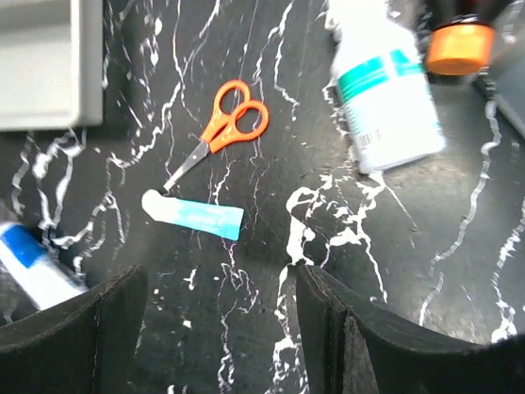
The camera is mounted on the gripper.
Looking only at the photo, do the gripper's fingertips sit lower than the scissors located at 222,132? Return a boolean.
True.
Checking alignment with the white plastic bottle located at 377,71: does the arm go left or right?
Right, that's it.
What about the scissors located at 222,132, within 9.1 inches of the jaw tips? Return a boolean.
true
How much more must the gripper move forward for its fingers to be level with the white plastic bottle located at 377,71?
Something like 9.6 centimeters.
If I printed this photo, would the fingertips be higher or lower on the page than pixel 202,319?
The fingertips are higher in the photo.
